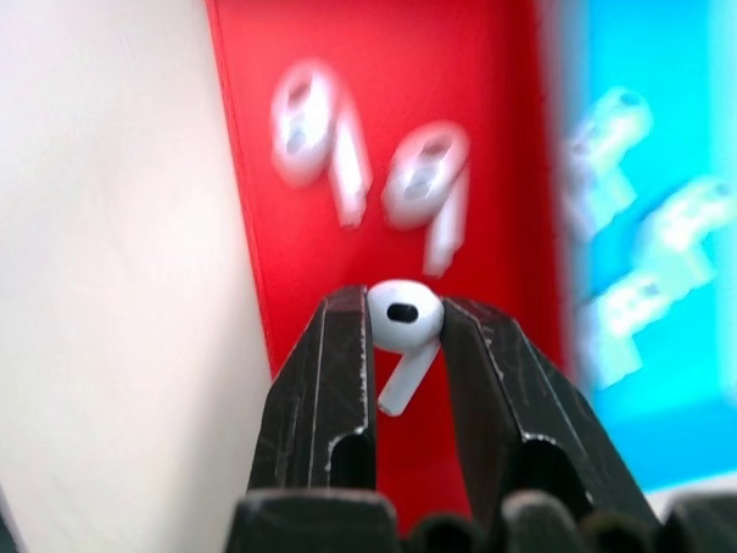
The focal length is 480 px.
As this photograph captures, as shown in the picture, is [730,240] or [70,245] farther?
[730,240]

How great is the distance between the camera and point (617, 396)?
0.161 meters

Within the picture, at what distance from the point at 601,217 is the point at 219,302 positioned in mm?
121

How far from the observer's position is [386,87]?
0.138 metres

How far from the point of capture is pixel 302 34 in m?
0.133

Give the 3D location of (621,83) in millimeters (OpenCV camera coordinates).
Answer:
(80, -61, 150)

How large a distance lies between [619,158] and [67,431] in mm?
185

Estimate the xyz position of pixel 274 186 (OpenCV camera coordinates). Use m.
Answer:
(-0.026, -0.025, 0.136)

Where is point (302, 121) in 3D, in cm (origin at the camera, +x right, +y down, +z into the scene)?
(-1.8, -4.3, 13.4)

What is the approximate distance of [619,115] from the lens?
151 millimetres

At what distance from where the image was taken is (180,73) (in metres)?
0.130

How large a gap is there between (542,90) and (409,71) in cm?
4.1

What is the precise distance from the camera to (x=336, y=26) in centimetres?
13.5

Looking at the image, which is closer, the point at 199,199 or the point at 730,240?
the point at 199,199

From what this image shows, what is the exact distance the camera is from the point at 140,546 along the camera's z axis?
141 mm

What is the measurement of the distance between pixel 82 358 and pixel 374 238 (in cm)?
8.9

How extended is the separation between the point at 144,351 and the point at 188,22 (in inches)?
3.60

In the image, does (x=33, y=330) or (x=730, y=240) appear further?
(x=730, y=240)

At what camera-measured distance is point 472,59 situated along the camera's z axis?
0.463ft

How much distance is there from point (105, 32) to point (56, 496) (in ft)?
0.424

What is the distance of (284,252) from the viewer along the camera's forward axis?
0.138 meters
